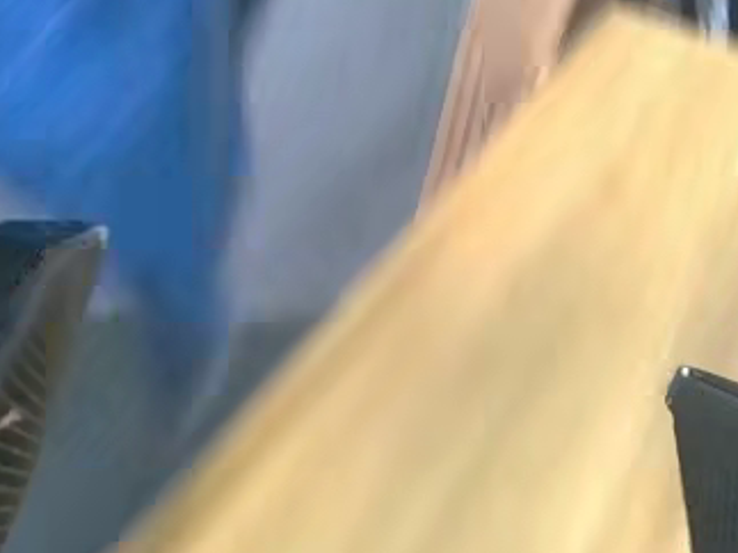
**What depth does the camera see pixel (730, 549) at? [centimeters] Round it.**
Pixel (730, 549) sits about 9 centimeters away.

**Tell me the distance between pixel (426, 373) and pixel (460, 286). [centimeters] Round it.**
Around 4 centimeters.

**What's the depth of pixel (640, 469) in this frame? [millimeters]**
Approximately 249 millimeters.

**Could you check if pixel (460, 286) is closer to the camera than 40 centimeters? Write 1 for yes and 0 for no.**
1

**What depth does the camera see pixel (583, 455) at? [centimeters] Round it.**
Its depth is about 25 centimeters.

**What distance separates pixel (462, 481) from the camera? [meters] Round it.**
Approximately 0.25 meters.

